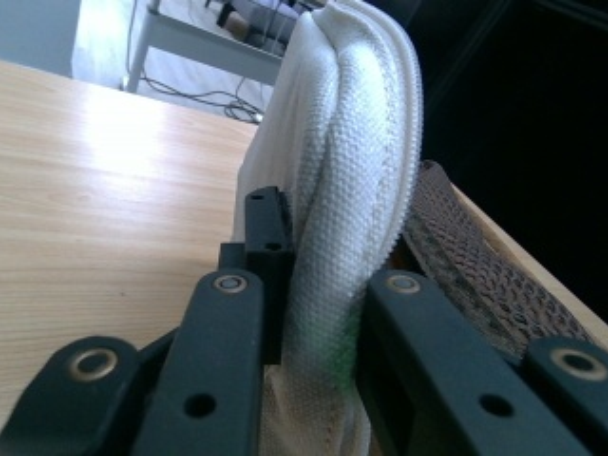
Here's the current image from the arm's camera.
How far away from the viewer does the pouch seen at 348,143 sit? Answer in centimeters. 8.6 centimeters.
Farther one, the spot at 489,118 or the spot at 223,331? The spot at 489,118.
What is the distance between the camera and the spot at 329,234? Answer in centimeters. 8.5 centimeters.
